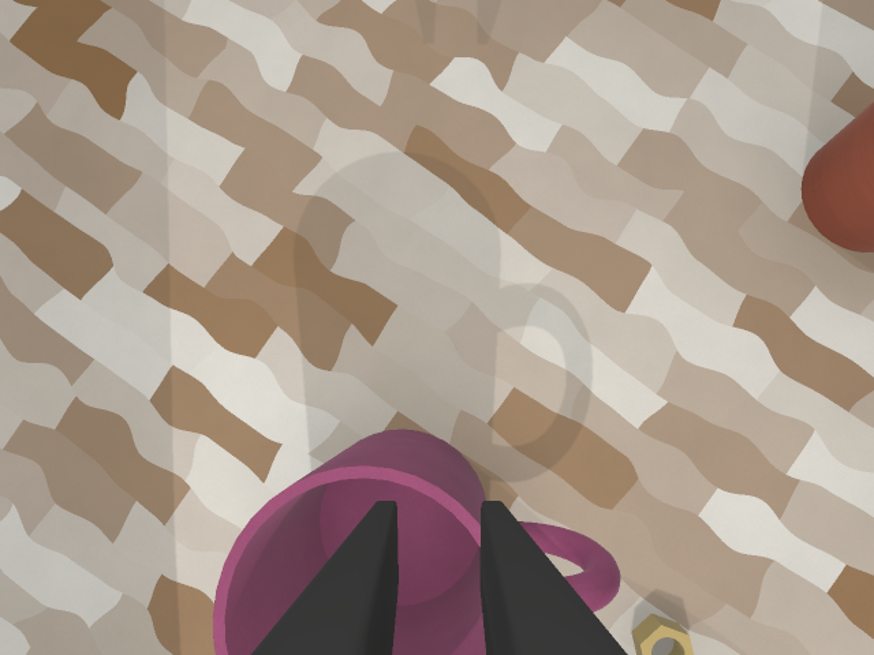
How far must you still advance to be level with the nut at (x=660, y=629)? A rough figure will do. ~9 cm
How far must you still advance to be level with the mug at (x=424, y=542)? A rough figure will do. ~11 cm
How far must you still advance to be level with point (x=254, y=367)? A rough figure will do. ~14 cm
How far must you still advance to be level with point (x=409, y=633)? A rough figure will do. ~8 cm
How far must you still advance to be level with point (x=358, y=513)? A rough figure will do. ~11 cm
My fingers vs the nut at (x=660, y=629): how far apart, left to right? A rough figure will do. Right: 9 cm
